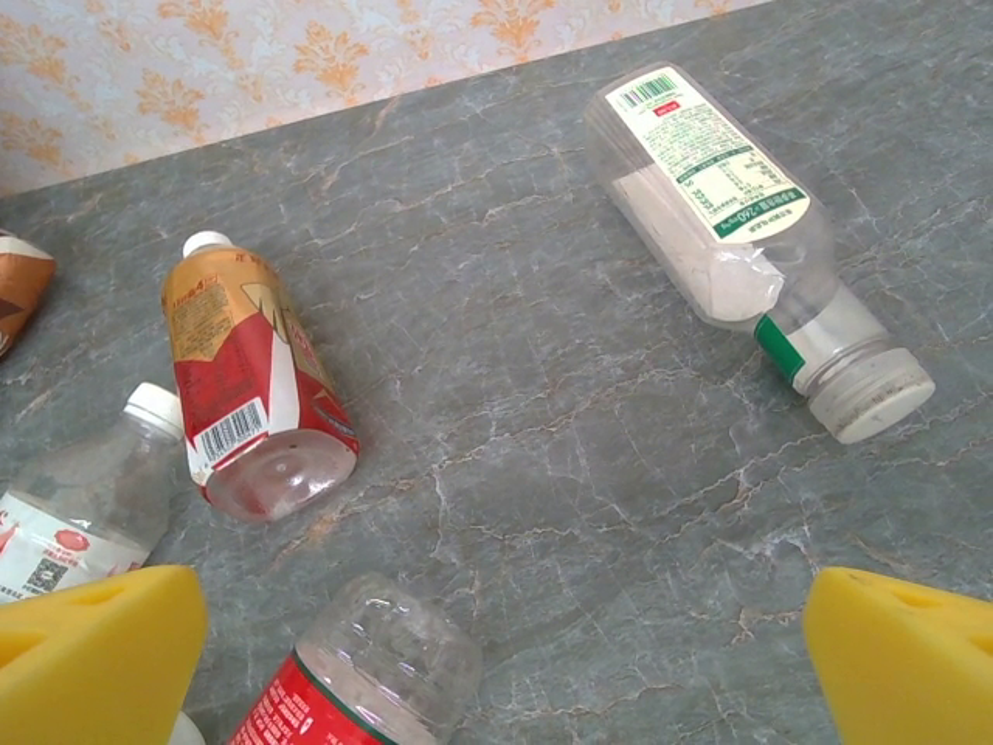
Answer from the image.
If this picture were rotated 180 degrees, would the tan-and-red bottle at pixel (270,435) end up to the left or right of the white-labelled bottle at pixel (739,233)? right
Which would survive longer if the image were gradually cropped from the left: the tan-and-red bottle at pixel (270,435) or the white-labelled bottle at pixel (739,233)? the white-labelled bottle
